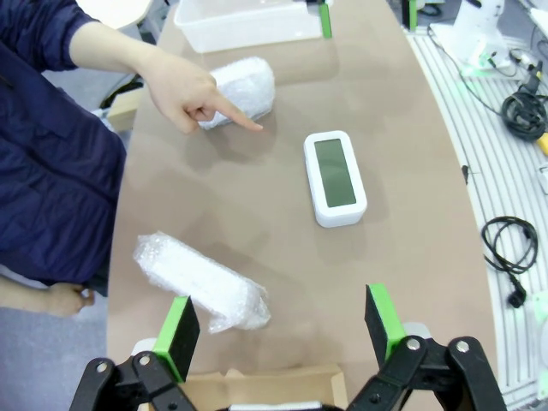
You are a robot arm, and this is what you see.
Q1. The bare clock seen at x=334, y=175 — depth (centimeters)?
A1. about 42.8 cm

Q2. Pixel x=419, y=168 closer than 100 cm to the lens? Write 1 for yes and 0 for no.
A2. 1

Q3. Report the depth value at pixel x=92, y=337. Report lengths in centimeters.
A3. about 140.0 cm

Q4. Let me know the depth of pixel x=46, y=316. Report lengths in centimeters.
A4. about 147.0 cm

